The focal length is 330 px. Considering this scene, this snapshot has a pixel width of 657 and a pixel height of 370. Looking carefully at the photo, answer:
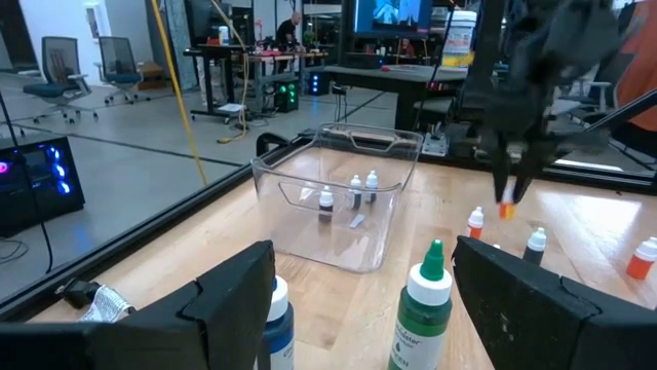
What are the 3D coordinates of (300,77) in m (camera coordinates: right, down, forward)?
(-0.386, -1.378, 4.127)

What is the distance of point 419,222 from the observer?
1.594 feet

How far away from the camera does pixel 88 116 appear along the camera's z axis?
12.555ft

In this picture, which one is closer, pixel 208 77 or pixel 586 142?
pixel 586 142

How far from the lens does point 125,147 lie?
308.1cm

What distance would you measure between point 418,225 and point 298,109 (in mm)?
3770

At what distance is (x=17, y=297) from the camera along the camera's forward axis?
0.293 metres

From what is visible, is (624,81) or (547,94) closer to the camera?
(547,94)

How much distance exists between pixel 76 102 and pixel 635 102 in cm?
527.2

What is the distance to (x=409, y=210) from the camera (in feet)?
1.705

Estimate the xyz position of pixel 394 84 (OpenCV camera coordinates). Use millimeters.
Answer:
(211, -346, 1107)

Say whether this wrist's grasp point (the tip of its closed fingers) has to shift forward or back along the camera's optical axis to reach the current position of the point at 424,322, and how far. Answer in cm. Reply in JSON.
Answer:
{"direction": "forward", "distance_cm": 10.2}

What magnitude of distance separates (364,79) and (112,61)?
12.893 ft

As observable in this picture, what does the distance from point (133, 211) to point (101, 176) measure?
73.4cm

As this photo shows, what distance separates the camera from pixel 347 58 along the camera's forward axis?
1232mm

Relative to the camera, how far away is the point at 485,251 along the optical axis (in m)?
0.091

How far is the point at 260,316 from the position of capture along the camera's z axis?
0.295ft

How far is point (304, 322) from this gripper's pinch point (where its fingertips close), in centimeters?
22.3

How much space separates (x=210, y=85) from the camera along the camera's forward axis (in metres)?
3.458

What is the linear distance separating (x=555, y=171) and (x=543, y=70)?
40.8 cm

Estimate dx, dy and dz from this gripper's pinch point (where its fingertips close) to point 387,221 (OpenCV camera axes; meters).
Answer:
(0.046, 0.014, 0.221)

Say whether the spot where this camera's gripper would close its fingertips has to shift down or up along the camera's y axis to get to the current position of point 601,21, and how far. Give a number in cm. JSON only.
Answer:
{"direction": "up", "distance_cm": 18.1}

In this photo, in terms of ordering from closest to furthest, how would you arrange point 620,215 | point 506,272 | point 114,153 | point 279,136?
point 506,272, point 620,215, point 279,136, point 114,153

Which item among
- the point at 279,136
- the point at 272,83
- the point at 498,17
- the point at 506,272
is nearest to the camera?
the point at 506,272

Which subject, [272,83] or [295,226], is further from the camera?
[272,83]

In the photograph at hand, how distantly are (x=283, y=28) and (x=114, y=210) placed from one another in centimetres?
266.6

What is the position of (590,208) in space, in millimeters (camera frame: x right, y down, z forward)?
(440, 33, 557)
